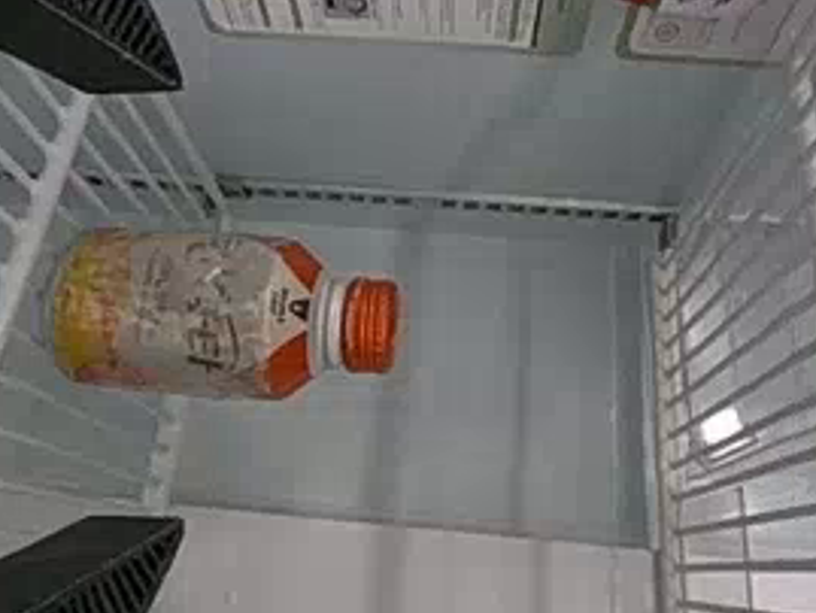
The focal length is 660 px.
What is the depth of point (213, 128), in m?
0.361
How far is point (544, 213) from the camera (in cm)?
40.6
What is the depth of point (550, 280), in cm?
41.9
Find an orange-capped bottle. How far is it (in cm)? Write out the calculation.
Position in the image: (216, 314)
Opposite edges: (49, 309), (395, 321)
Apparent size = √((395 - 49)² + (321 - 309)²) = 346 px
Physical size ≈ 12.6 cm
Distance from the camera = focal length · physical size / apparent size = 660 · 12.6 / 346 = 24.0 cm
